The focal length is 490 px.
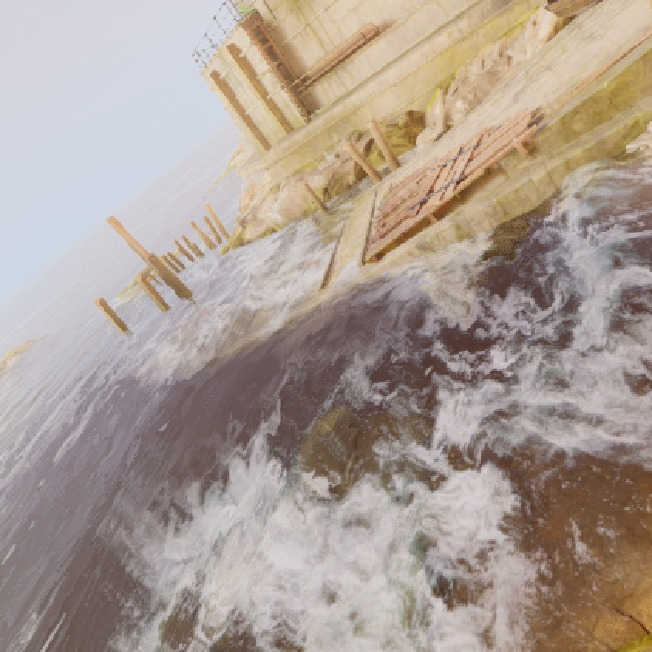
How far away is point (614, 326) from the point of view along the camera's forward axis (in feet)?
25.6

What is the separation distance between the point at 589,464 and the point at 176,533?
362 inches

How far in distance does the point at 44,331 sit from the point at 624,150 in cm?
7168

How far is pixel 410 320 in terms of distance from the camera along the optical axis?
11854mm

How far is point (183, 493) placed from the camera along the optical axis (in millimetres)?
12975

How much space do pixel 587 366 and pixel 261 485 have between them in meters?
6.86

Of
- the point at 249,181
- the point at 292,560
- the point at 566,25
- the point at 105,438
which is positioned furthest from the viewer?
the point at 249,181

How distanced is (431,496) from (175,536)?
693cm

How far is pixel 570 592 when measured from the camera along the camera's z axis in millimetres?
5001

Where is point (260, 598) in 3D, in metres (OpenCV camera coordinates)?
(-1.02, 4.26, 7.78)

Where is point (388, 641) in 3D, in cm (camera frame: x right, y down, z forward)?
(75, 378, 591)

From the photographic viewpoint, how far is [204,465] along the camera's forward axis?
13373 millimetres

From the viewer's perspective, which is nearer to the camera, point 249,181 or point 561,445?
point 561,445

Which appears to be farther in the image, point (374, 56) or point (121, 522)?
point (374, 56)

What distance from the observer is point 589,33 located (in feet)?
41.9

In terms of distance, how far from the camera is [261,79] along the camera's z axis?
24215 mm

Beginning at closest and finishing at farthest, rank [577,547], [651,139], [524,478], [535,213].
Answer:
[577,547] < [524,478] < [651,139] < [535,213]

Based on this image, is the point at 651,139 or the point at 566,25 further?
the point at 566,25

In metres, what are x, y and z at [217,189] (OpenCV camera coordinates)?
(-14.33, -18.07, 65.75)

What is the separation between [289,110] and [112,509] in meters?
19.2

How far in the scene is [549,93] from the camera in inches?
480

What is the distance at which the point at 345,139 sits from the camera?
21.9m

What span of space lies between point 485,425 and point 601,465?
1.98 meters
